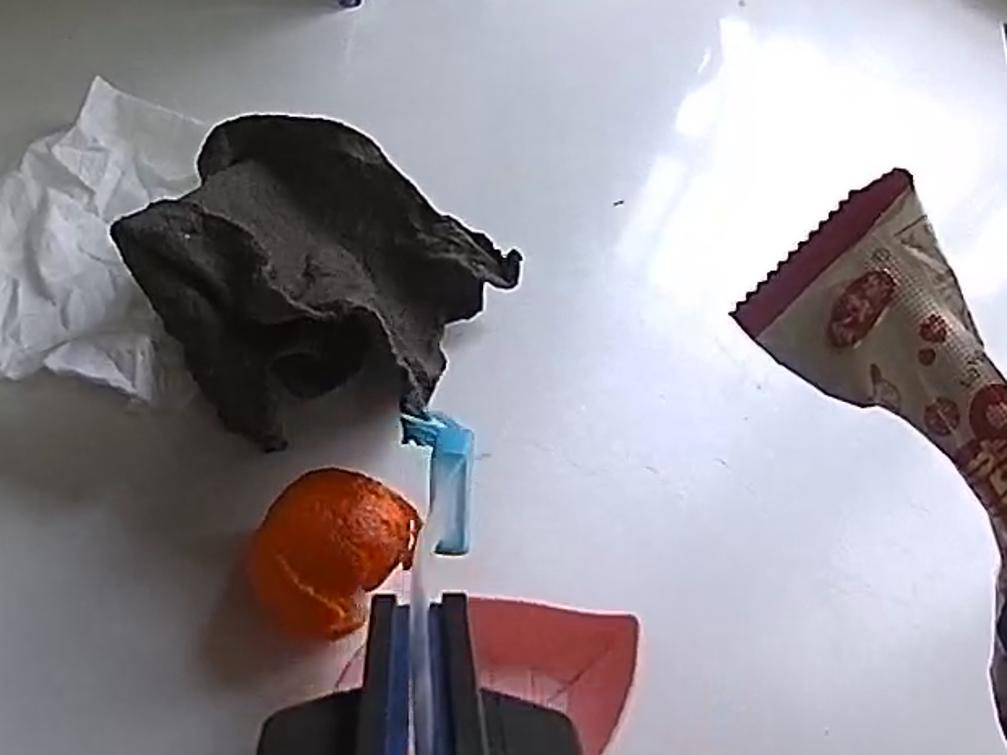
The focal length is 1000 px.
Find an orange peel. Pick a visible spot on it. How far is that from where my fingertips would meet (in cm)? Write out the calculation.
Where the fingertips would meet: at (413, 631), depth ≈ 13.1 cm
Orange peel: at (333, 572), depth ≈ 24.8 cm
Forward = object depth - fingertip depth = 24.8 - 13.1 = 11.7 cm
Right of the fingertips ≈ -2.0 cm
Down from the fingertips ≈ 1.6 cm
Straight-line distance = sqrt(forward^2 + right^2 + down^2) = sqrt(11.7^2 + (-2.0)^2 + 1.6^2) = 12.0 cm
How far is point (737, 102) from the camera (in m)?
0.469
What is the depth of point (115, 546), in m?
0.276
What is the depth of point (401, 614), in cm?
11.7
